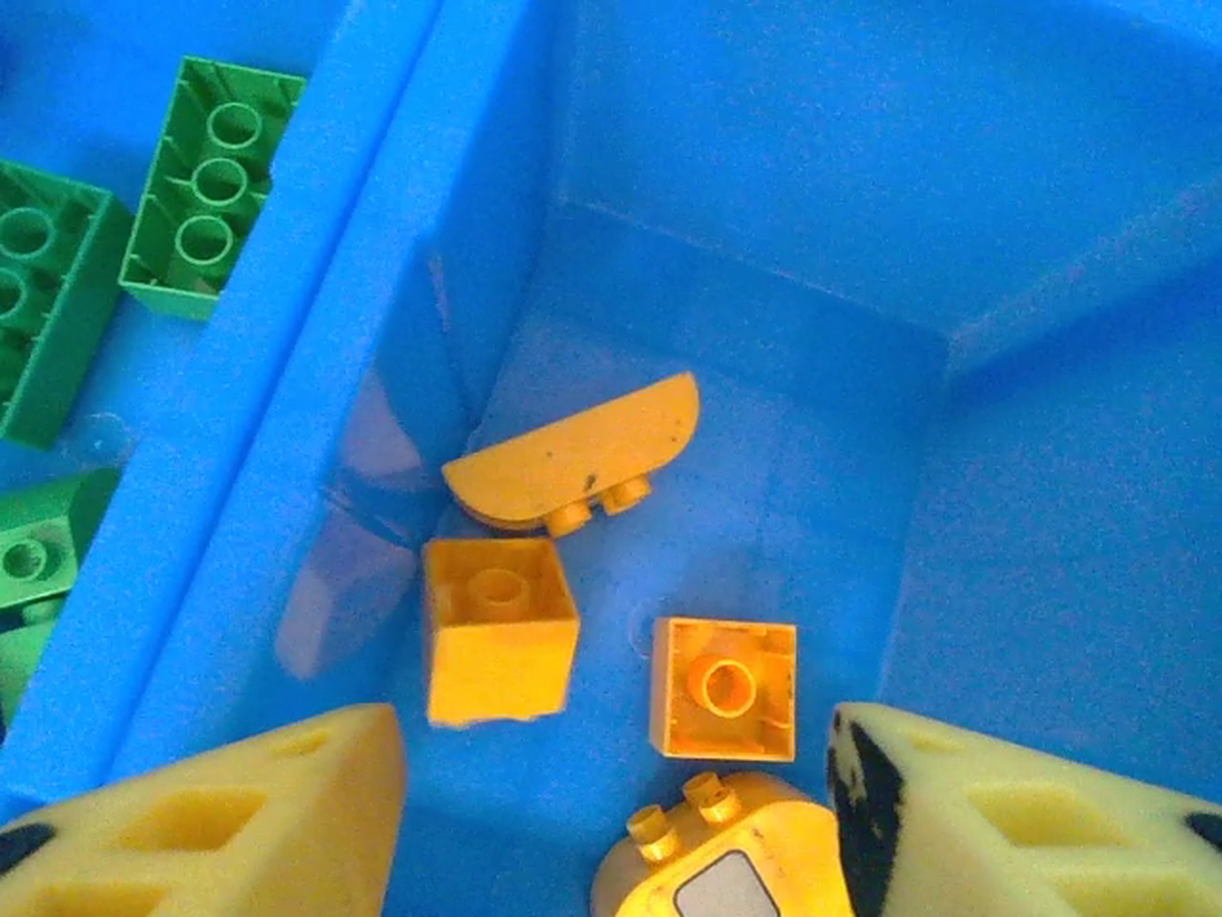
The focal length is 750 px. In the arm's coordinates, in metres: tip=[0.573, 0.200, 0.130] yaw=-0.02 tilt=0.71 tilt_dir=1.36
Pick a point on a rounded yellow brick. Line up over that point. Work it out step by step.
Rounded yellow brick: pixel (716, 862)
Spot straight below the gripper: (556, 698)
Gap right in the picture: about 0.035 m
Gap up in the picture: about -0.034 m
Picture right, in the arm's axes = (cos(yaw), sin(yaw)) = (cos(-0.02), sin(-0.02)) = (1.000, -0.020)
Picture up, in the arm's axes = (-sin(yaw), cos(yaw)) = (0.020, 1.000)
Move = gap right * picture right + gap up * picture up = 0.035 * (1.000, -0.020) + (-0.034) * (0.020, 1.000) = (0.034, -0.035) m
New position = tip + move = (0.573, 0.200) + (0.034, -0.035) = (0.607, 0.165) m
Distance to move = sqrt(0.034^2 + (-0.035)^2) = 0.049 m
Lined up to begin with (within 0.02 m)? 0.049 >= 0.02, so no
